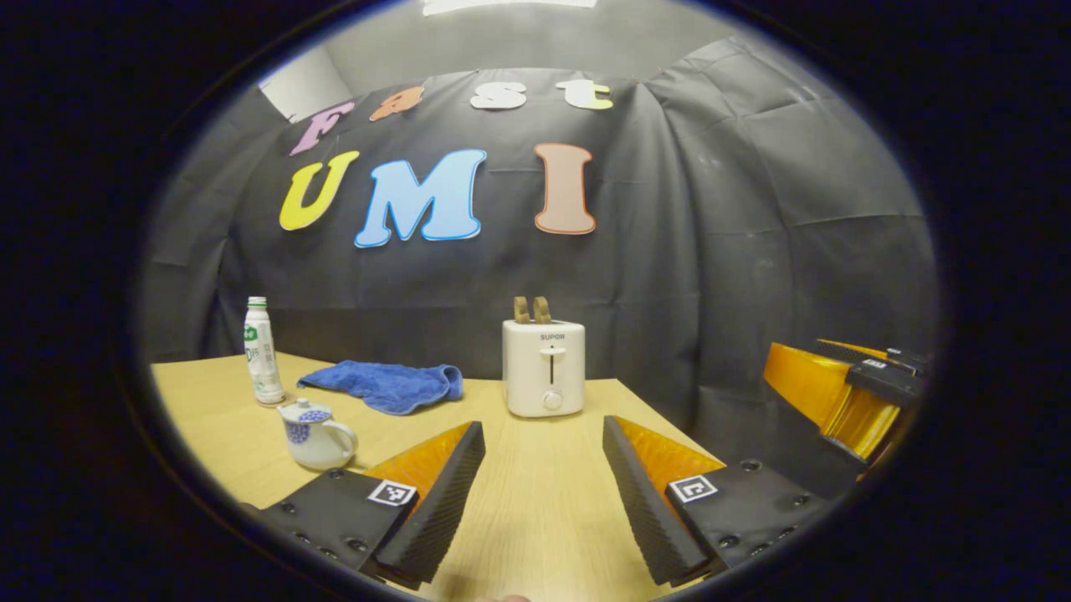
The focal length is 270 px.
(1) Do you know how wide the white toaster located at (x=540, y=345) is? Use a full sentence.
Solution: The white toaster located at (x=540, y=345) is roughly 12.9cm across.
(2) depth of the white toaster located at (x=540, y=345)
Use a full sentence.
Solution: Judging by eye, the white toaster located at (x=540, y=345) is 40.0cm from the camera.
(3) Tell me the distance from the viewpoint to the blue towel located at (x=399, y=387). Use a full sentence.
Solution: The scene depth at the blue towel located at (x=399, y=387) is 43.8cm.
